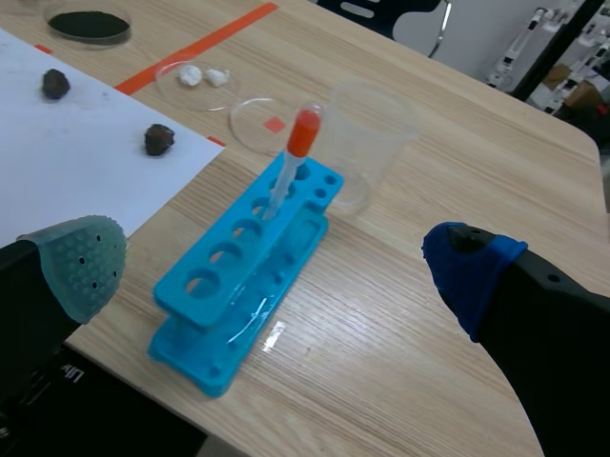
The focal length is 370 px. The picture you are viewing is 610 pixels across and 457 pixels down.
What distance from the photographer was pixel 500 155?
479 millimetres

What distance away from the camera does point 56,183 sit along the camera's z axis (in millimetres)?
296

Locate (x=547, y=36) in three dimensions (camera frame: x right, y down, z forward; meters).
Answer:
(0.986, -0.791, 1.532)

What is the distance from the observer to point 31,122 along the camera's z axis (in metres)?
0.326

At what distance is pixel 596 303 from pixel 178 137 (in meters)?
0.359

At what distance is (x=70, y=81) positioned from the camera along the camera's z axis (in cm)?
36.7

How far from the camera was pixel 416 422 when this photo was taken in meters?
0.255

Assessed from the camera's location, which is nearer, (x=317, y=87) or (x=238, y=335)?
(x=238, y=335)

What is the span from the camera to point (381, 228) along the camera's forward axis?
1.162 feet

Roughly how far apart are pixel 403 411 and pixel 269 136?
28.2 cm

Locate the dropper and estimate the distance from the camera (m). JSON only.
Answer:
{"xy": [291, 161], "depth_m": 0.190}

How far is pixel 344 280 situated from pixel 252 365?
0.333 ft

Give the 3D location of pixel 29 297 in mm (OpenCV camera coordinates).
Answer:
(-59, 15, 77)

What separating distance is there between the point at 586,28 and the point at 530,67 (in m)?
0.226

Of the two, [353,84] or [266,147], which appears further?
[266,147]

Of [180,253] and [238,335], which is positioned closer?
[238,335]

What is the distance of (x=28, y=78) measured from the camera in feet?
1.170

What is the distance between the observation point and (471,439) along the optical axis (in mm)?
257

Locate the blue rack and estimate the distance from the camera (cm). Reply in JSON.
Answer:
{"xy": [219, 305], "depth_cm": 19.4}
